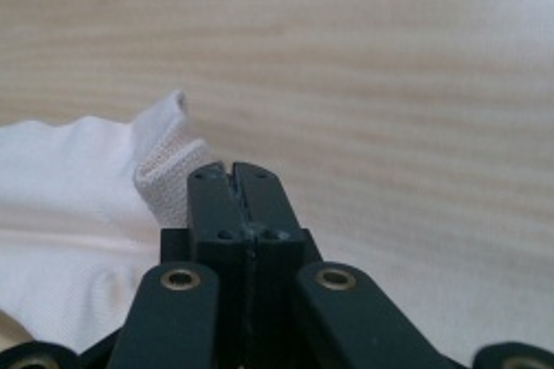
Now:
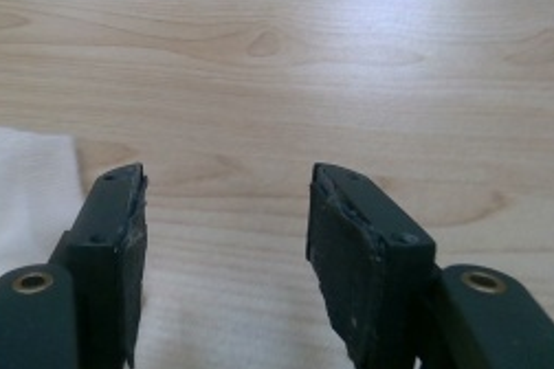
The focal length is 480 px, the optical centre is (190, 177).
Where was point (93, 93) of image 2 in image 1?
out of view
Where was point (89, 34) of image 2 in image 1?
out of view
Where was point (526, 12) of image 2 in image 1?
out of view
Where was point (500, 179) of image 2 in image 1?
out of view
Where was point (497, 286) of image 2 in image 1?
on the gripper
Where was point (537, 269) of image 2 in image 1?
out of view
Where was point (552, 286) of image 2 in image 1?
out of view
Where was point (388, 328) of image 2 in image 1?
on the gripper
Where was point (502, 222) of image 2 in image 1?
out of view
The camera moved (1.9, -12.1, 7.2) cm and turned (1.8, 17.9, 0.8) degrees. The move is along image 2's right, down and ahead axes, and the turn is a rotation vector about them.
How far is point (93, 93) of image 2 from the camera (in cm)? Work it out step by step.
Same point in image 1: out of view, so can't triangulate
Depth by eye ≈ 18.3 cm
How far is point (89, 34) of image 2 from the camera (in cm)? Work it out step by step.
Same point in image 1: out of view, so can't triangulate
Depth by eye ≈ 20.2 cm
